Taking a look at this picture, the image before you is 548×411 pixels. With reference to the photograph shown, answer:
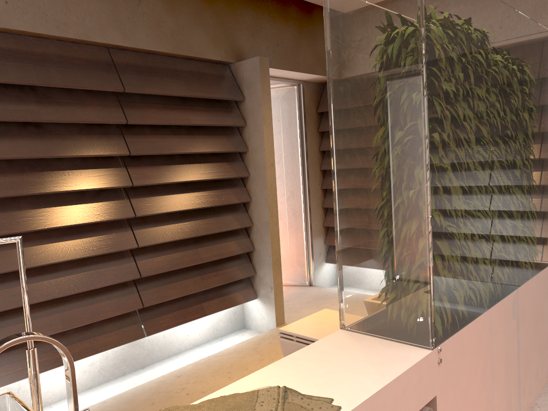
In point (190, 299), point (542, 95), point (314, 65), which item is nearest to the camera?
point (542, 95)

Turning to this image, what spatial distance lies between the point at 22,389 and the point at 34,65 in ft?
5.79

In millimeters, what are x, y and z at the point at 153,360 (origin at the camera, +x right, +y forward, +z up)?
(-813, 3210, -1048)

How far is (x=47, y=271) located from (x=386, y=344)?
1920 millimetres

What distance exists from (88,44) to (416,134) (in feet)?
7.22

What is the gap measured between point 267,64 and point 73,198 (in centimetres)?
167

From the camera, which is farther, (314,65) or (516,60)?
(314,65)

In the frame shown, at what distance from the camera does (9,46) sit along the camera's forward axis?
8.14 ft

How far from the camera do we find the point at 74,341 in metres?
2.69

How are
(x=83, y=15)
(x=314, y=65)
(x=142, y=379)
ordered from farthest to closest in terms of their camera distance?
(x=314, y=65) → (x=142, y=379) → (x=83, y=15)

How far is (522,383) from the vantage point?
2.14 meters

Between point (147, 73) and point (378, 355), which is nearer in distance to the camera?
point (378, 355)

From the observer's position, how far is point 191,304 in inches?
129

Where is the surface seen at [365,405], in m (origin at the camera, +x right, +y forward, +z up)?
(0.23, 1.20, -0.51)

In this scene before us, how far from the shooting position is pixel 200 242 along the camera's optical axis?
132 inches

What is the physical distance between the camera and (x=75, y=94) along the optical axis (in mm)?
2709

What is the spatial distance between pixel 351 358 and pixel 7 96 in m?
2.15

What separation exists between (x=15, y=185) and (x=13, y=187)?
0.06 feet

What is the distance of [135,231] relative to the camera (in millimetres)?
2952

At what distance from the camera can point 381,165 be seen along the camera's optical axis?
153 centimetres

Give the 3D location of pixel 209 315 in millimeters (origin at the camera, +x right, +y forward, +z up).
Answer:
(-483, 3554, -824)

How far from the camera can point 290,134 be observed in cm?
461
